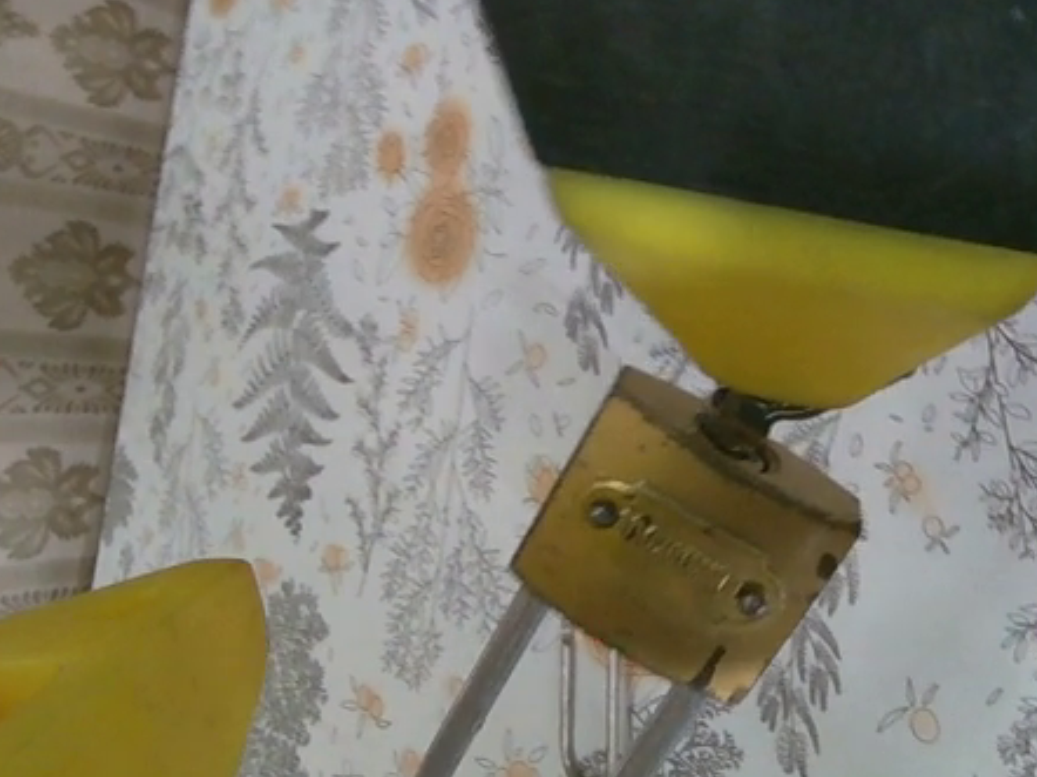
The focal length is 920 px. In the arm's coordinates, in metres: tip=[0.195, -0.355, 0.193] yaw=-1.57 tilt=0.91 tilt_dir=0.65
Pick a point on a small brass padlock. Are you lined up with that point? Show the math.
Small brass padlock: at (686, 543)
Going straight down, the gripper lands at: (648, 598)
Offset right in the picture ≈ 0.004 m
Offset up in the picture ≈ 0.006 m
Picture right, in the arm's axes = (cos(yaw), sin(yaw)) = (cos(-1.57), sin(-1.57)) = (0.001, -1.000)
Picture up, in the arm's axes = (-sin(yaw), cos(yaw)) = (1.000, 0.001)
Move = offset right * picture right + offset up * picture up = 0.004 * (0.001, -1.000) + 0.006 * (1.000, 0.001) = (0.006, -0.004) m
Target = tip + move = (0.195, -0.355) + (0.006, -0.004) = (0.201, -0.359) m
Distance to move = sqrt(0.006^2 + (-0.004)^2) = 0.007 m
Lined up (within 0.02 m)? 0.007 < 0.02, so yes
